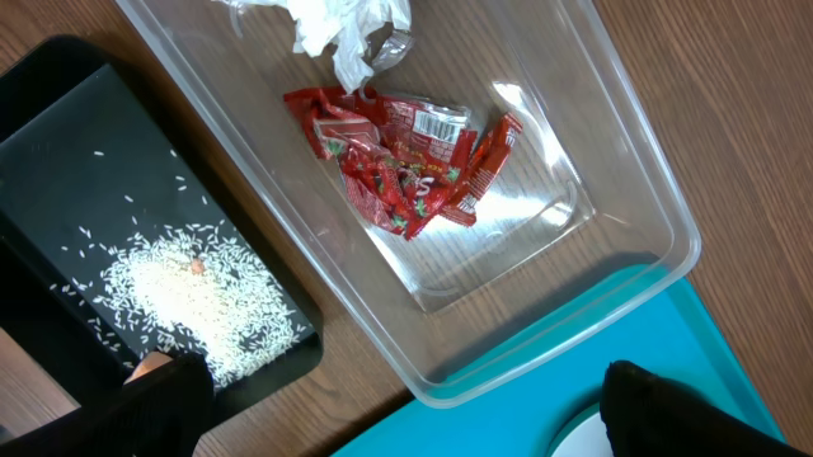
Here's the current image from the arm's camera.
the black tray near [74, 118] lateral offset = left by 23.8cm
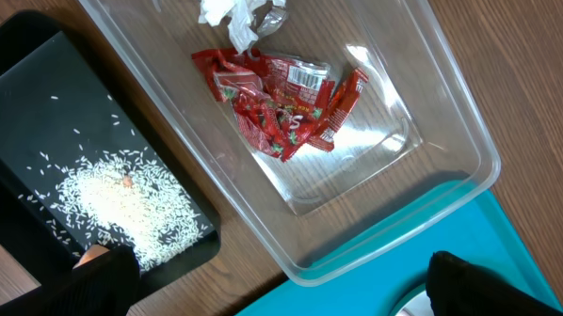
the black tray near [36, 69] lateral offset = left by 23.8cm
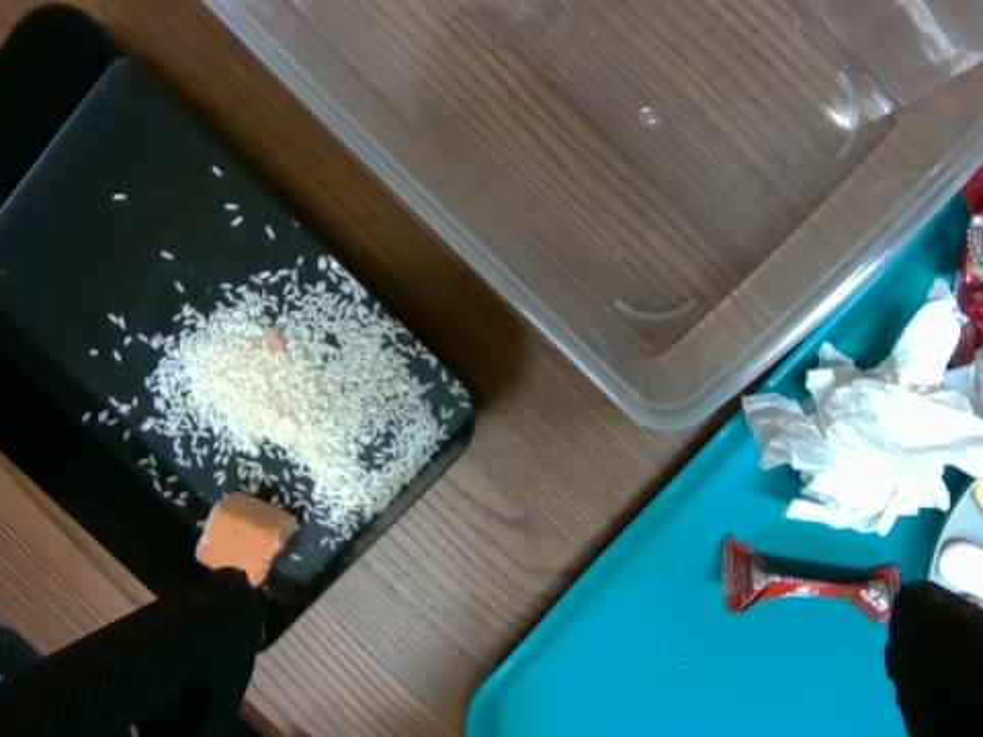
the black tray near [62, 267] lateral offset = left by 26.5cm
